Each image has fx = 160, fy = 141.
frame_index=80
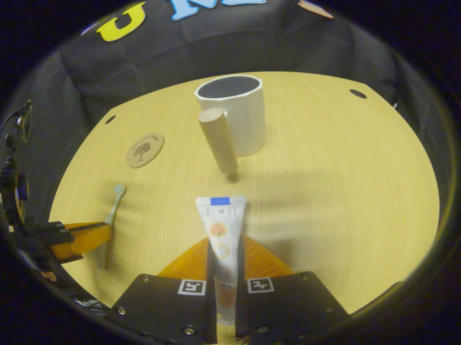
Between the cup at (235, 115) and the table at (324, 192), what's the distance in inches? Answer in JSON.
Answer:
{"answer_in": 5.4}
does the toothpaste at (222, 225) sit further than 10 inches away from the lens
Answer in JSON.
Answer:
{"answer": false}
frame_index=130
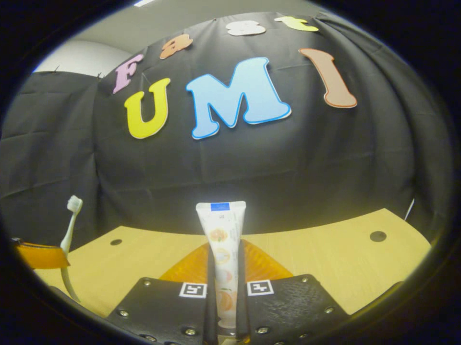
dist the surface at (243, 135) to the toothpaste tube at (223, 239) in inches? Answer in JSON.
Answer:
{"answer_in": 15.1}
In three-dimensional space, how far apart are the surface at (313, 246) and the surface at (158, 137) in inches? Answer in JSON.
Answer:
{"answer_in": 26.1}
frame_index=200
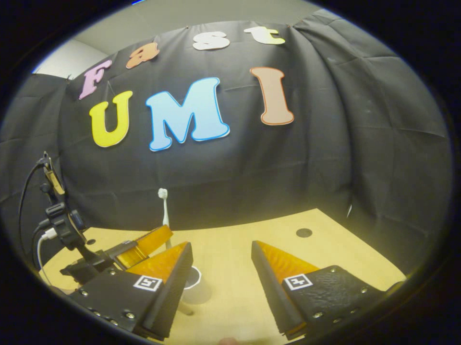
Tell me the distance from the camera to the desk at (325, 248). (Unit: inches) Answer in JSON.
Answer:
{"answer_in": 11.8}
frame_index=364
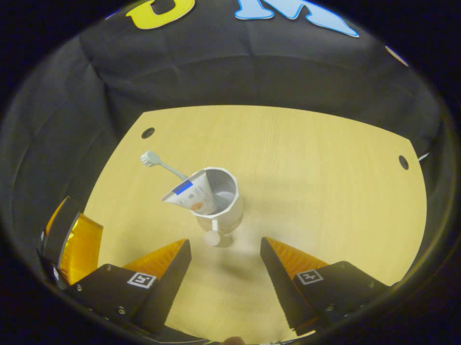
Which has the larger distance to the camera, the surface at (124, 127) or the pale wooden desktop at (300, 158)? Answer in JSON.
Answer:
{"answer": "surface at (124, 127)"}
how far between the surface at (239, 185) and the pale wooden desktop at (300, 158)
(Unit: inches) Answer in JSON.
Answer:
{"answer_in": 5.7}
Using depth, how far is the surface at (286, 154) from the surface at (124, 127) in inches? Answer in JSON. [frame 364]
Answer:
{"answer_in": 31.6}
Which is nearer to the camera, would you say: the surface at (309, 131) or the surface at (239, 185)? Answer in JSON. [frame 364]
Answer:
{"answer": "surface at (239, 185)"}
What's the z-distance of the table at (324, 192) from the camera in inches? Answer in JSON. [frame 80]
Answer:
{"answer_in": 6.0}
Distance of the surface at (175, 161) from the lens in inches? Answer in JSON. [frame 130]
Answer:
{"answer_in": 21.3}
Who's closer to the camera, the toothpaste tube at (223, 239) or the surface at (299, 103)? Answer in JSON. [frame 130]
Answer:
{"answer": "toothpaste tube at (223, 239)"}
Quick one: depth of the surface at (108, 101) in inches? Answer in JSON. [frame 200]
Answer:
{"answer_in": 20.4}
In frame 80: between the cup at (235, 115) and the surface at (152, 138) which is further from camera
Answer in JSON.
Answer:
{"answer": "surface at (152, 138)"}
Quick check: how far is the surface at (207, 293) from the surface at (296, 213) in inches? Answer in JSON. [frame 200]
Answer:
{"answer_in": 19.1}
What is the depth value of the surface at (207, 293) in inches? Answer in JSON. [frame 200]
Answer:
{"answer_in": 8.8}
